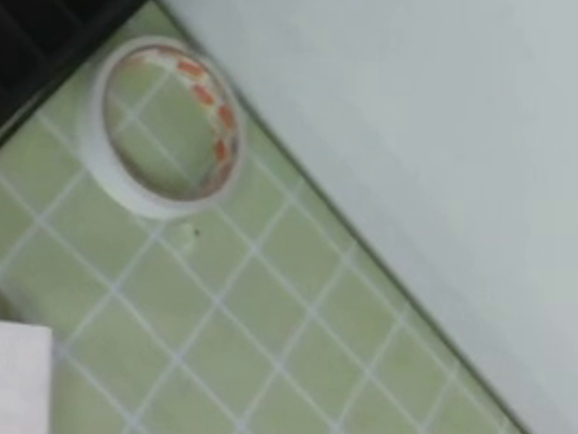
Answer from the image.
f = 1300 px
what depth is point (316, 7) at 64.2 centimeters
How much distance lies between point (316, 7) and point (297, 239), point to point? 12.4 centimeters
So how far away from us is point (497, 312) in this picture? 72.2 centimeters
In terms of distance from the camera, by what margin does point (297, 239) exceed point (108, 26)? 10.0 centimeters
